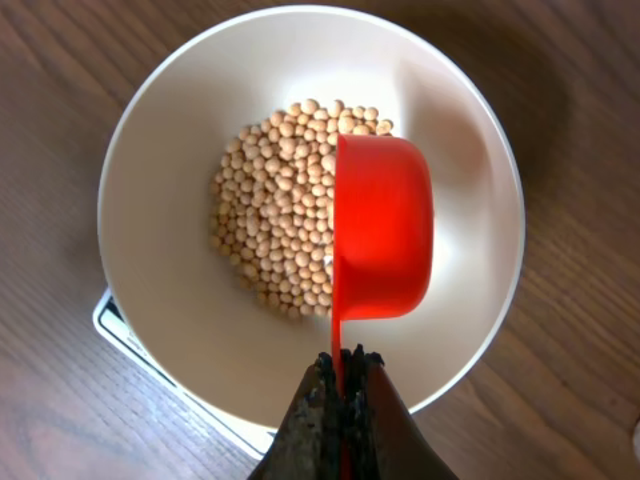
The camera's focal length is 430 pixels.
the spot at pixel (592, 259) z-depth ... 24.9 cm
measured distance the spot at pixel (44, 198) to the spot at pixel (459, 216) ... 26.8 cm
sensor-to-spot at pixel (44, 198) distance ... 29.4 cm
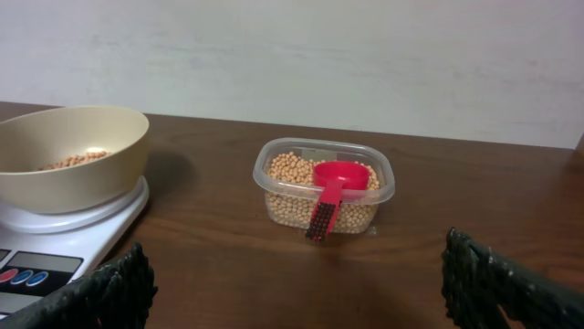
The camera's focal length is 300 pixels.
the spot at pixel (212, 248) z-depth ... 32.2 cm
measured distance the spot at pixel (318, 225) to the spot at pixel (301, 274) ... 7.9 cm
sensor-to-spot at pixel (353, 146) distance ... 39.2 cm
